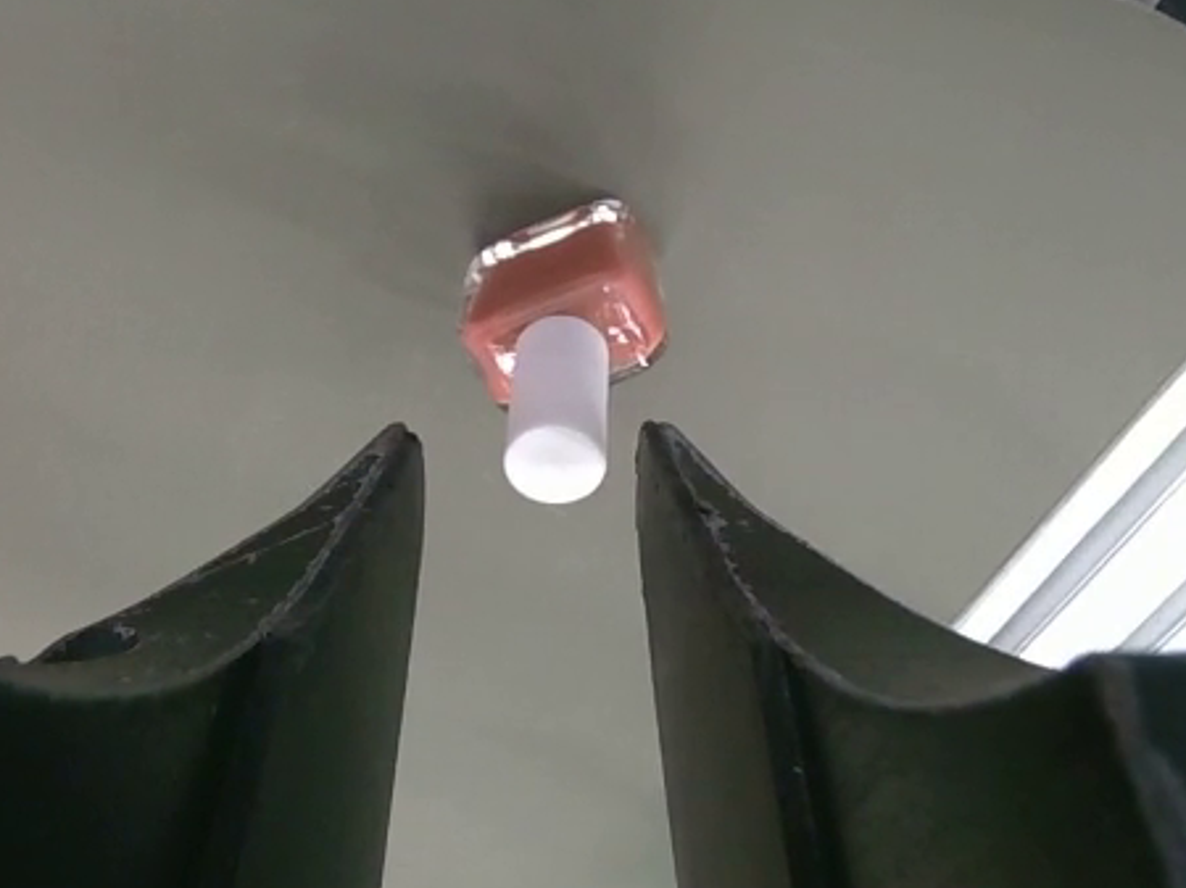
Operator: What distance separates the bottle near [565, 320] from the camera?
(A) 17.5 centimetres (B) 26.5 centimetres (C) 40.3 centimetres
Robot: A
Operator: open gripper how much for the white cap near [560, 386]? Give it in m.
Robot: 0.014 metres
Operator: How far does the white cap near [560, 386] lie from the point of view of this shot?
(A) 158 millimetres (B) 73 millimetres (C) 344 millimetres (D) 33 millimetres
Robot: A
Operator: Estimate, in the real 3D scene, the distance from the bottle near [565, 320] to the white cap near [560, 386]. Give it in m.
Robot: 0.019 metres
